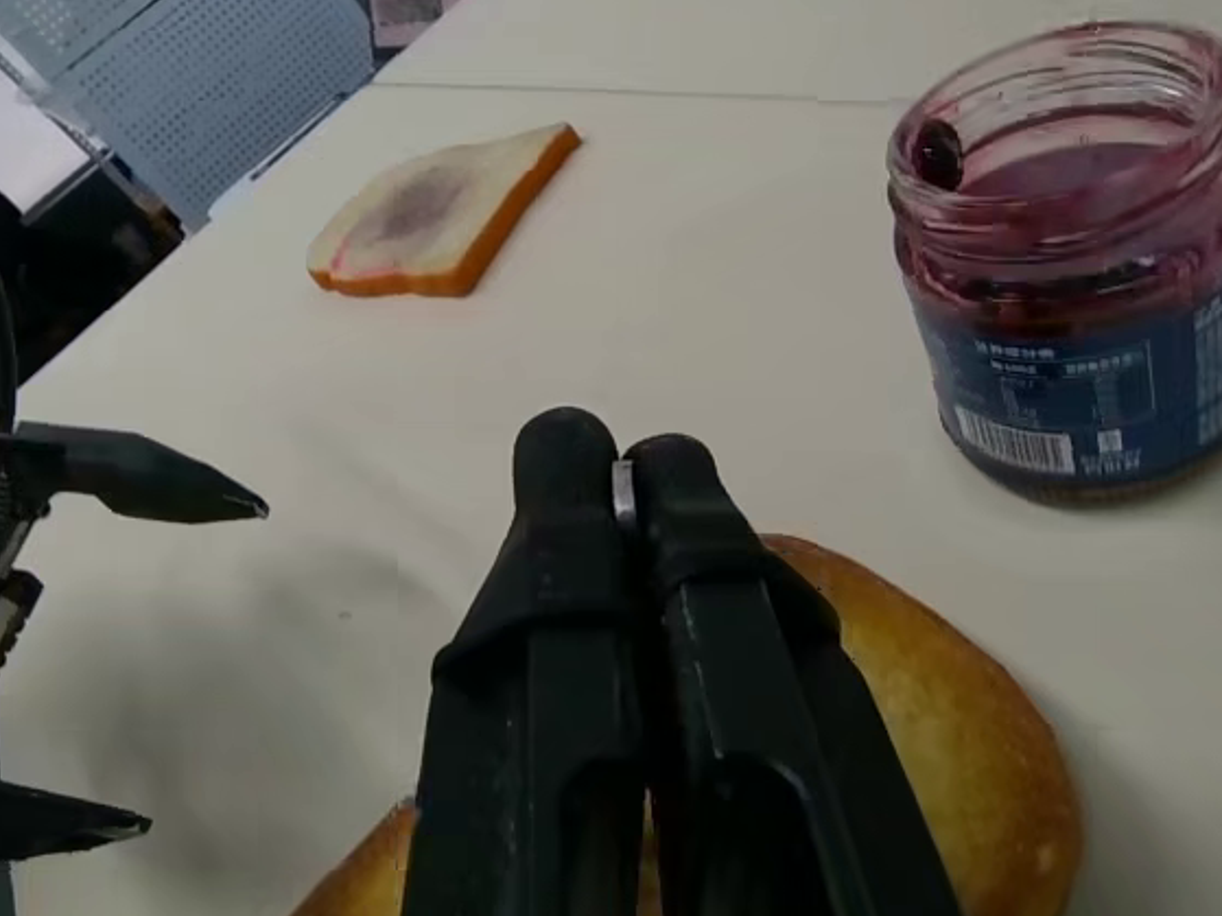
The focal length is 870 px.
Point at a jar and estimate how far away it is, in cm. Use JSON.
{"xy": [1074, 254], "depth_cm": 13.3}
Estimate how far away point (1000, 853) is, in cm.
13.0
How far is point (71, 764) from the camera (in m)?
0.285
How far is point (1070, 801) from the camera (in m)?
0.131
